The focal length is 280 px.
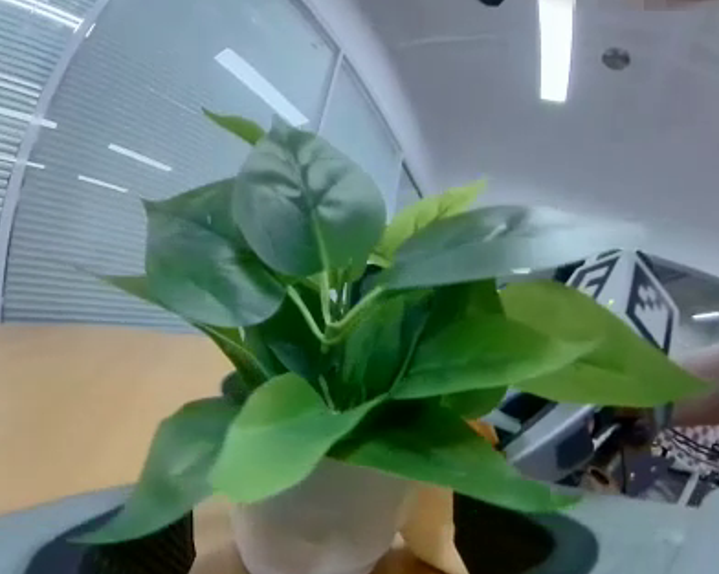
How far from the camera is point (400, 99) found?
7.910 feet

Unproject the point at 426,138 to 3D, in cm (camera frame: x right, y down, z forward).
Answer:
(77.4, -172.2, 309.8)

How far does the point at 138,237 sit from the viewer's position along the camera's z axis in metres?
0.724

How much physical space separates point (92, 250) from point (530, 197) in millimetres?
3787

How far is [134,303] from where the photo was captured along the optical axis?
724 millimetres

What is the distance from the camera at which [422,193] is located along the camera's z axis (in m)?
3.227

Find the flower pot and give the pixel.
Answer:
(316, 538)

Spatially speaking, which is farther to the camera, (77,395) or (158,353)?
(158,353)

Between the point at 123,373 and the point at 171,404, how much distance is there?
123 mm

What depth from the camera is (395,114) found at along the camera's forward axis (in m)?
2.342

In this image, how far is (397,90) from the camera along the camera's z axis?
2.317 metres

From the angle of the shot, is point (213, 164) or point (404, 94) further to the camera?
point (404, 94)

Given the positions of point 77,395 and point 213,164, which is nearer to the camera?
point 77,395

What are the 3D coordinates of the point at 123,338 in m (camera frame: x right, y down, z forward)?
(-0.502, 0.090, 0.465)

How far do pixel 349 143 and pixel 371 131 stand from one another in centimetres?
38.9

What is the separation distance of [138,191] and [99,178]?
0.413 ft

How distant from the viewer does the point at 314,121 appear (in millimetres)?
1427

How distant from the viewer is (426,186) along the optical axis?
10.877 feet
